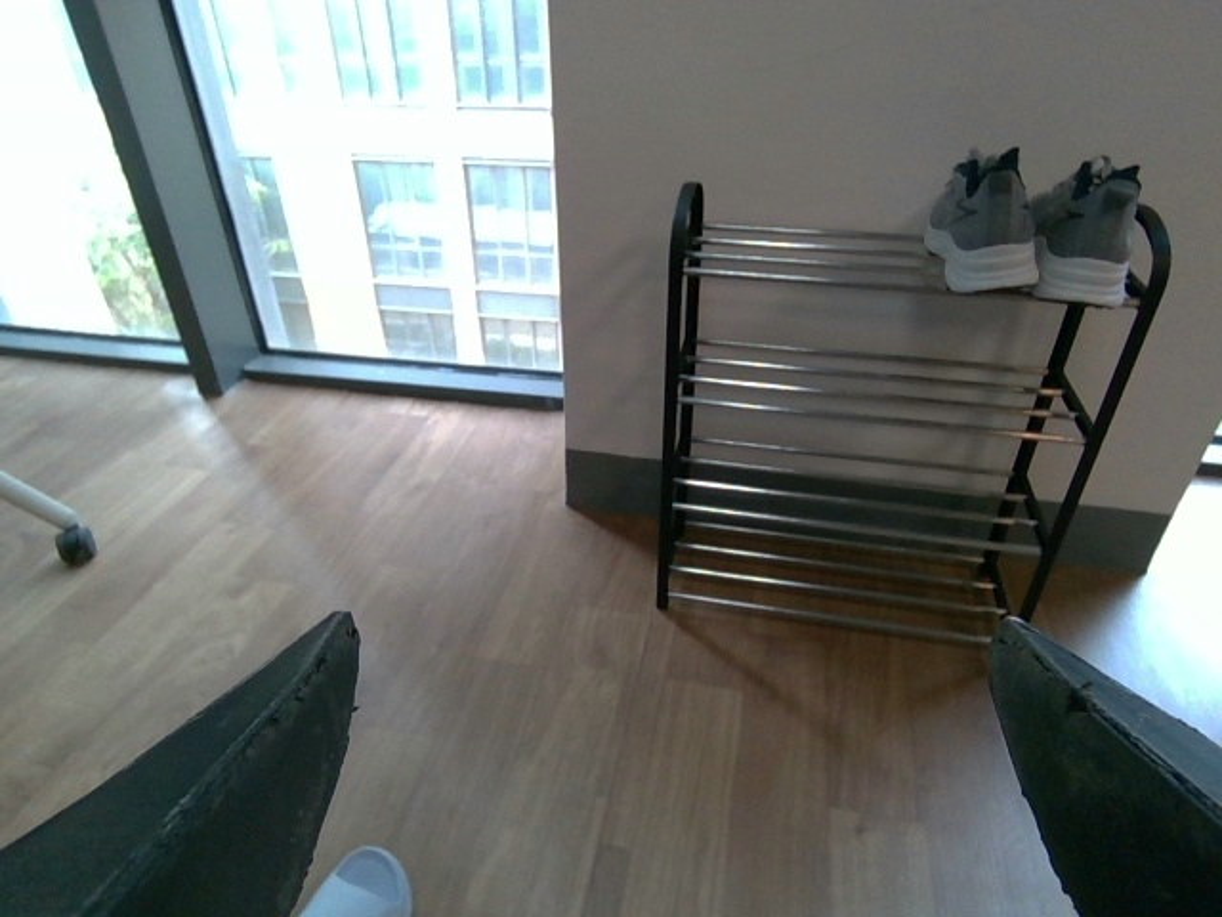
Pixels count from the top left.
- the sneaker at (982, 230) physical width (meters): 0.106
